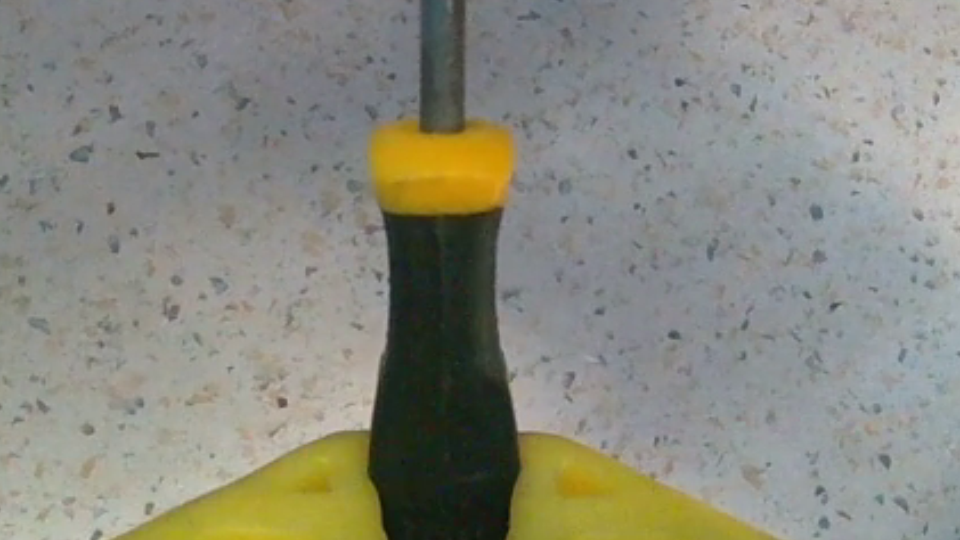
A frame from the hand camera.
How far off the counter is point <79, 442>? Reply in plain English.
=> Point <79, 442> is 0.0 centimetres above the counter.
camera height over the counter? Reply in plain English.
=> The camera is 17.8 centimetres above the counter.
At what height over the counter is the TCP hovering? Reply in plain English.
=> The fingertips are 8.4 centimetres off the counter.
